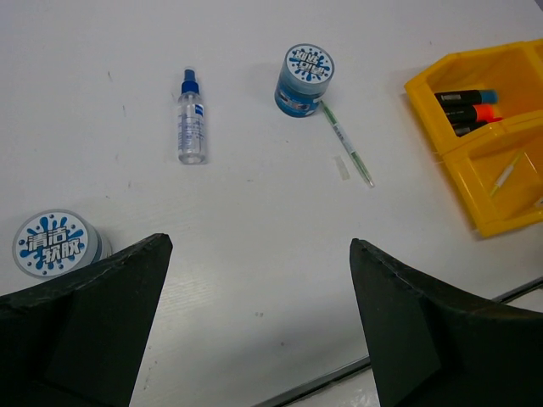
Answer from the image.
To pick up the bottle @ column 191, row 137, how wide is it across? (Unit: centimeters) approximately 3.0 cm
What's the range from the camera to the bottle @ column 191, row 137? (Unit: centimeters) approximately 39.2 cm
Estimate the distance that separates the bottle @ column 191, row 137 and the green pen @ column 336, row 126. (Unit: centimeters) approximately 20.0 cm
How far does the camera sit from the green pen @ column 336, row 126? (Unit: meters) approximately 0.463 m
